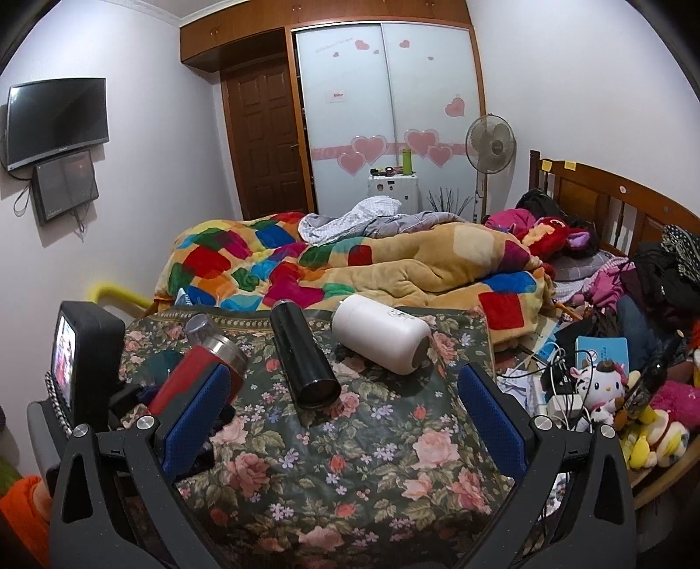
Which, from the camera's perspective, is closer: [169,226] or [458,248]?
[458,248]

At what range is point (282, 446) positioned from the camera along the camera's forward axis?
11.59 inches

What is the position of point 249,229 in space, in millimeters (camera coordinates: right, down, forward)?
(-392, -257, 1087)

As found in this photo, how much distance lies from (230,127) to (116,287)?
6.936ft

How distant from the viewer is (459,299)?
24.60 inches

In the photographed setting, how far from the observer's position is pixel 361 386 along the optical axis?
14.29 inches

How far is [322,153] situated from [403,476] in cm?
218.2

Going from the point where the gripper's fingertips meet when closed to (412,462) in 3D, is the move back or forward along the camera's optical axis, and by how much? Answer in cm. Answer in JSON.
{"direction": "forward", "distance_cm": 12.8}

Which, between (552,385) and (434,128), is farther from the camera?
(434,128)

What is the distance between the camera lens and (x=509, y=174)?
158.1 cm

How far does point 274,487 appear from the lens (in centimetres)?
24.6

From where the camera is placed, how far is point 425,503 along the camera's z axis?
0.211 metres

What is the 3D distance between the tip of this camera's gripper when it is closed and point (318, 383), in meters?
0.205

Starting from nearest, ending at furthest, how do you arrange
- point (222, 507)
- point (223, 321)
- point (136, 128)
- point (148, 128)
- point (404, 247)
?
point (222, 507) → point (223, 321) → point (404, 247) → point (136, 128) → point (148, 128)

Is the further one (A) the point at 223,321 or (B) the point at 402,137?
(B) the point at 402,137

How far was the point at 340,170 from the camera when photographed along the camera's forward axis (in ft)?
6.691

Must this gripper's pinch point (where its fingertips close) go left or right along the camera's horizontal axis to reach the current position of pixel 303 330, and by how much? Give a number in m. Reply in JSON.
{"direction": "left", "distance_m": 0.057}

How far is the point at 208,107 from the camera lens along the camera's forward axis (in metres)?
2.080

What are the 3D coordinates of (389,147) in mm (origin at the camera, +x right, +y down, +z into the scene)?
(376, -1128, 1915)

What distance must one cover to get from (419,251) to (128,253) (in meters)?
1.603

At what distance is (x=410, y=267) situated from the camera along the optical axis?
720mm

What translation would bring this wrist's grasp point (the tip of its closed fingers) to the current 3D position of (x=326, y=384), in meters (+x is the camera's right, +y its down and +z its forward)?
(-0.020, 0.083, 0.196)

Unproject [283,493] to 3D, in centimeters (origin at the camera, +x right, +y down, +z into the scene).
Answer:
(-6.6, 23.2, 23.8)

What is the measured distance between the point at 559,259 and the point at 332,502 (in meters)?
1.075

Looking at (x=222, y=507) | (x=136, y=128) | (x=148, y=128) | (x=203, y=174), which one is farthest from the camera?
(x=203, y=174)

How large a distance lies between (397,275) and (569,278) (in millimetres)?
722

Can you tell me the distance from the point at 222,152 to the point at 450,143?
7.539ft
